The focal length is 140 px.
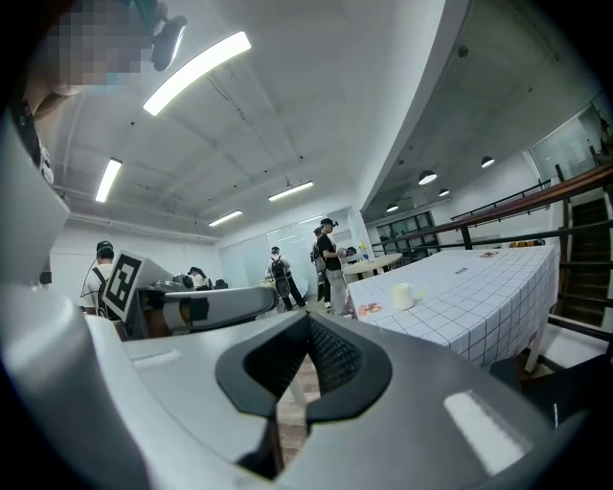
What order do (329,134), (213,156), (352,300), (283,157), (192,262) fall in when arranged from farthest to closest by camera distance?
(192,262), (283,157), (329,134), (213,156), (352,300)

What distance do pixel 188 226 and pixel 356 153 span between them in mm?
5458

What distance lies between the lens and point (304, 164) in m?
3.771

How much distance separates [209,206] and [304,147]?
354.6 centimetres

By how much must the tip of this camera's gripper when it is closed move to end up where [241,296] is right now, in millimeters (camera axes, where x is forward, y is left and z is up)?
(15, 54, 3)

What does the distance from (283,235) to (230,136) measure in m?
3.142

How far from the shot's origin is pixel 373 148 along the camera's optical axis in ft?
6.858

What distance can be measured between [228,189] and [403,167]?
5732 millimetres

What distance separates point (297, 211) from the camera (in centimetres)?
461.6

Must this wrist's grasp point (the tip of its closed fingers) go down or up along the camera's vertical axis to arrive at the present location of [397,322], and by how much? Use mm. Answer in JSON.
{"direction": "down", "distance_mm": 229}

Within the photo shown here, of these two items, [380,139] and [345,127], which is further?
[345,127]

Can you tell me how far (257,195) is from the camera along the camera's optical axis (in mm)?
4482

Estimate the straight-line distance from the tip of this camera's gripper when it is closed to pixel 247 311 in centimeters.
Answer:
5.2

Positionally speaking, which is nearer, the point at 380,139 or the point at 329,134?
the point at 380,139

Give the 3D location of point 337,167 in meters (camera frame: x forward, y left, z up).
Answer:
(4.256, -0.914, 2.337)

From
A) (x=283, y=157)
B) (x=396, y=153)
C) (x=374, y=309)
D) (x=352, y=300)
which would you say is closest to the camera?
(x=374, y=309)

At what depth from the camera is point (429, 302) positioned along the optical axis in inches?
17.54

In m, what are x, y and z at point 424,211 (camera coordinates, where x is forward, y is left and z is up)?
(5.269, -5.058, 1.293)

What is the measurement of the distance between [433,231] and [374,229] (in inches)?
181.04

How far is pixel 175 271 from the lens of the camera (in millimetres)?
3496

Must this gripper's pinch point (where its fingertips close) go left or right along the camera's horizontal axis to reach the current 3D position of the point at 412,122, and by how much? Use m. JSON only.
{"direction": "right", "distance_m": 1.132}

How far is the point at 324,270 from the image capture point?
7.088 ft

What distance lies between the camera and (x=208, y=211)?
433.7cm

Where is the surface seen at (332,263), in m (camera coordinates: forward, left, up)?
(2.099, -0.354, -0.326)

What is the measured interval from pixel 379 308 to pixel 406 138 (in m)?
1.995

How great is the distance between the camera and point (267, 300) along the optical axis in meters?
0.131

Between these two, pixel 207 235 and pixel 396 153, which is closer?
pixel 396 153
